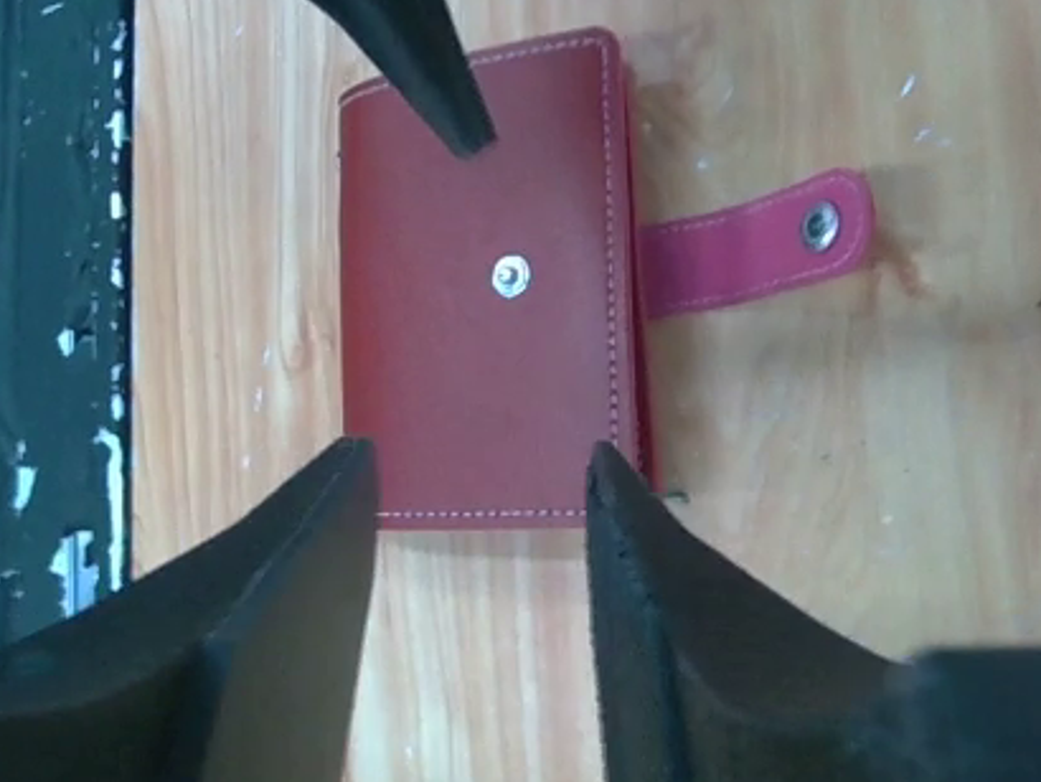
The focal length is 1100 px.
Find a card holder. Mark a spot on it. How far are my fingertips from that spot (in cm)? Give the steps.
Where the fingertips would meet: pixel (472, 468), depth ≈ 14.9 cm
Card holder: pixel (506, 272), depth ≈ 23.0 cm
Forward = object depth − fingertip depth = 23.0 − 14.9 = 8.1 cm
Right of the fingertips ≈ 0.4 cm
Down from the fingertips ≈ -3.0 cm
Straight-line distance = √(forward² + right² + down²) = √(8.1² + 0.4² + (-3.0)²) = 8.6 cm
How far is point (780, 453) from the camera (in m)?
0.228
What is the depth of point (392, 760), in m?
0.258
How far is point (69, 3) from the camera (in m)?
0.332
